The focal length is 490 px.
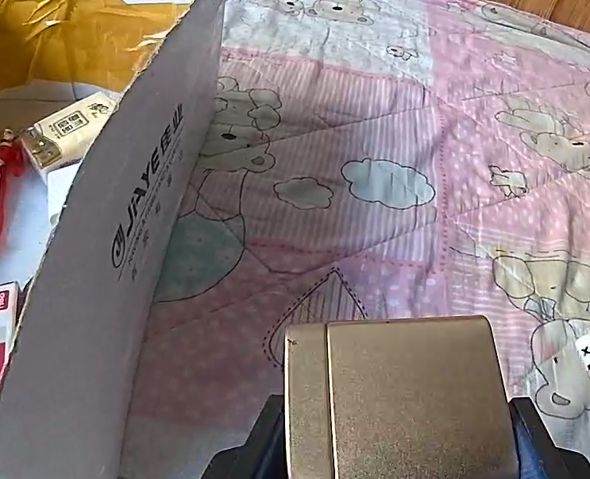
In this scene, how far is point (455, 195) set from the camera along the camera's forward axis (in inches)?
13.58

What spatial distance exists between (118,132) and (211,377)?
0.425 feet

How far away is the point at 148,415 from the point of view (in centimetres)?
22.6

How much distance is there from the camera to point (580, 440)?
225 millimetres

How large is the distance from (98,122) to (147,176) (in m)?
0.131

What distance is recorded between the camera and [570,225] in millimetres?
330

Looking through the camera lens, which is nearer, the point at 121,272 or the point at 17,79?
the point at 121,272

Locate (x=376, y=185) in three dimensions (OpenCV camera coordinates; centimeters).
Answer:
(5.7, -3.8, 34.0)

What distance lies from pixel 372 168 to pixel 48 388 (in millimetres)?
275

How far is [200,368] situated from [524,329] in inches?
7.54

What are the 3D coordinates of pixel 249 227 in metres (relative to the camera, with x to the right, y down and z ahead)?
(-0.029, -0.008, 0.307)

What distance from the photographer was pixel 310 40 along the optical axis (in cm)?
46.7

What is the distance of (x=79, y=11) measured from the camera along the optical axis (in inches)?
12.29

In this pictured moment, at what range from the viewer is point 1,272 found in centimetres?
26.8

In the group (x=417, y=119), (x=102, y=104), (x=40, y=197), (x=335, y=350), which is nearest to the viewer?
(x=335, y=350)

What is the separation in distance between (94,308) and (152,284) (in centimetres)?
8.4

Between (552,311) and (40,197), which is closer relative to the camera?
(552,311)

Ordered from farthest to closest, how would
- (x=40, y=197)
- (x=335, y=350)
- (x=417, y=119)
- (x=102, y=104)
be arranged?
(x=417, y=119)
(x=102, y=104)
(x=40, y=197)
(x=335, y=350)

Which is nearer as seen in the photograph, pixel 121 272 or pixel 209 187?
pixel 121 272

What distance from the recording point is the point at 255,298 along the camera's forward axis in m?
0.274

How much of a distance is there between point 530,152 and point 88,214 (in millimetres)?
367

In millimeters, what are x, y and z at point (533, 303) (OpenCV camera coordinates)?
(151, 40, 283)

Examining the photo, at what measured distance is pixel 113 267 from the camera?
0.629ft
